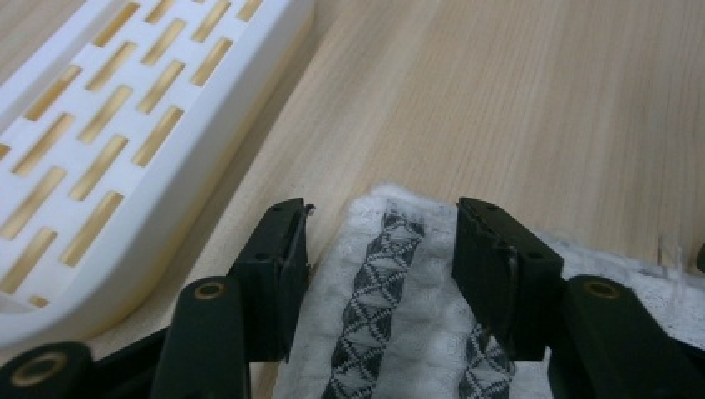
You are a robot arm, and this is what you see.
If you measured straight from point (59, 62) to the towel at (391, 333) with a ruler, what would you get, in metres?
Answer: about 0.130 m
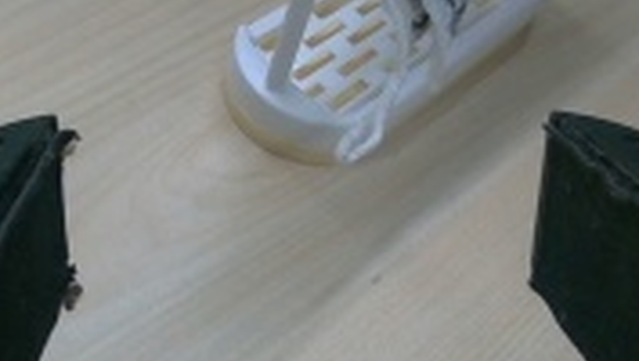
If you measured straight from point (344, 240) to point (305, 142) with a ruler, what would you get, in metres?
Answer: about 0.037 m
